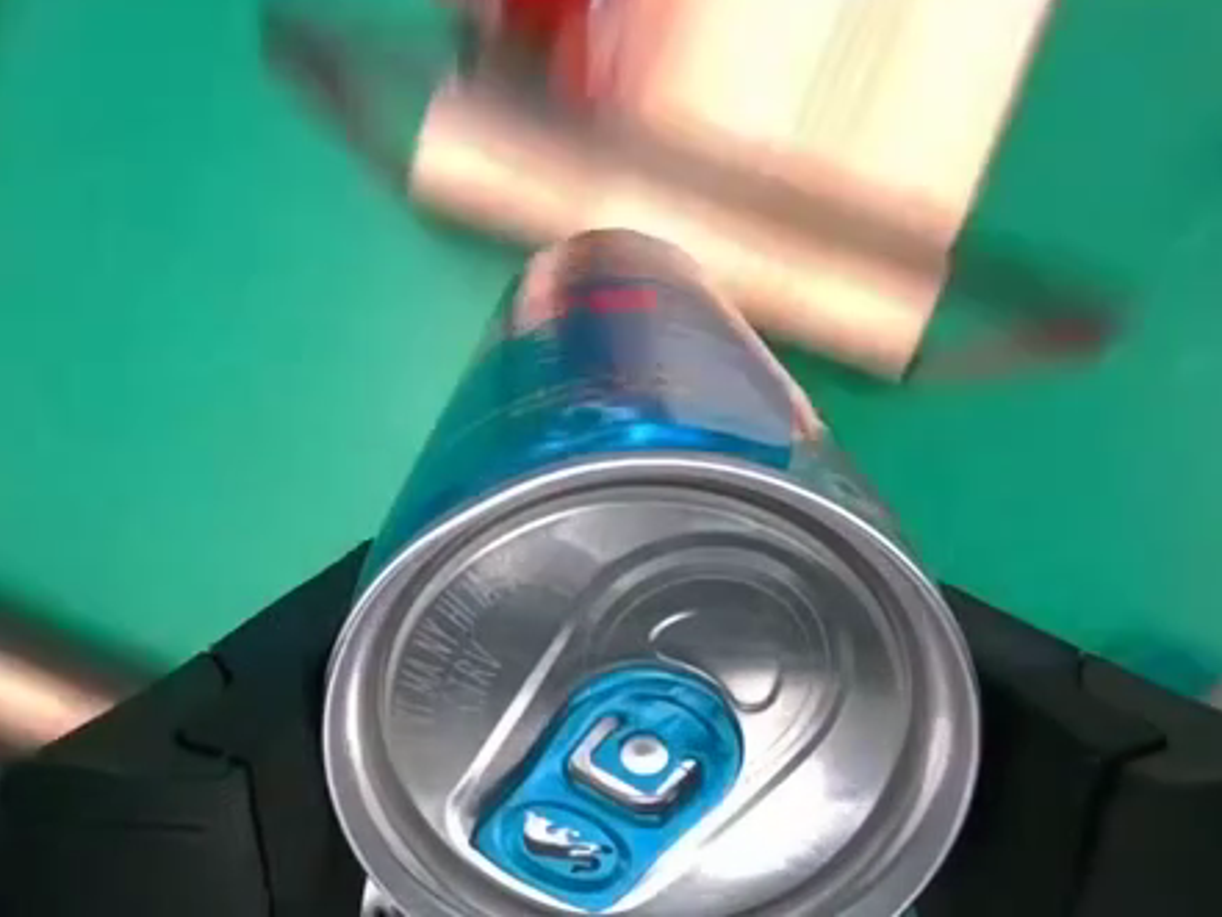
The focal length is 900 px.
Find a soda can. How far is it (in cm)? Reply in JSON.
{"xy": [655, 707], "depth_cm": 7.4}
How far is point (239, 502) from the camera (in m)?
0.37
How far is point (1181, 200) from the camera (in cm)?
36.3
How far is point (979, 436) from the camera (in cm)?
36.3
